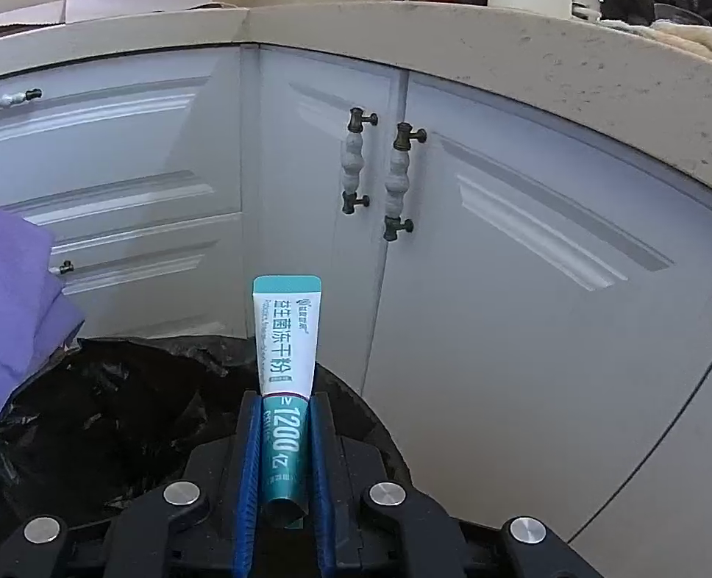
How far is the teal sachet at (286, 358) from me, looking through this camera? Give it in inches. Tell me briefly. The camera is separated from the teal sachet at (286, 358) by 5.0 inches.
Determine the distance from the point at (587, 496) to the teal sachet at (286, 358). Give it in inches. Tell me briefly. From the point at (587, 496) to the teal sachet at (286, 358) it is 12.0 inches.
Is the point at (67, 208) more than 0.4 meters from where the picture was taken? yes
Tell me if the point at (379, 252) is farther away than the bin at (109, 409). yes
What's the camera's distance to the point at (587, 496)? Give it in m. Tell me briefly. The estimated depth of the point at (587, 496) from the camera is 0.299 meters.
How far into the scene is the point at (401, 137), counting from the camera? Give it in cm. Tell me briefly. The camera is separated from the point at (401, 137) by 39.1 centimeters.
